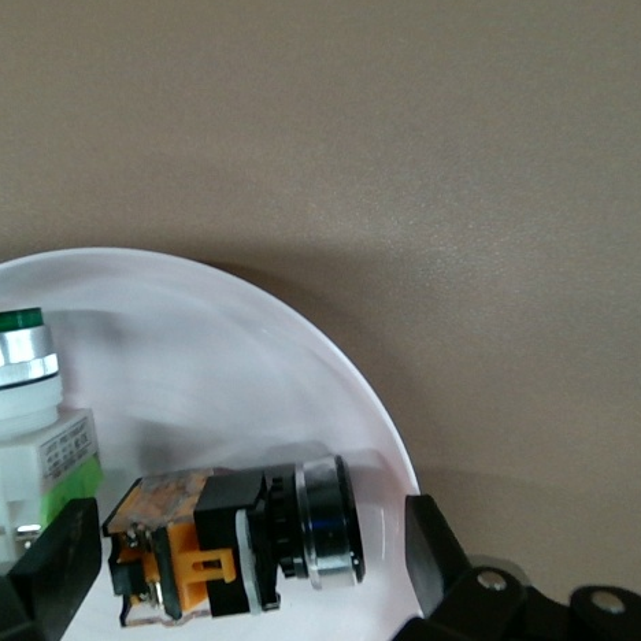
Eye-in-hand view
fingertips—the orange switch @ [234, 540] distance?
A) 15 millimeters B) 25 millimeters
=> B)
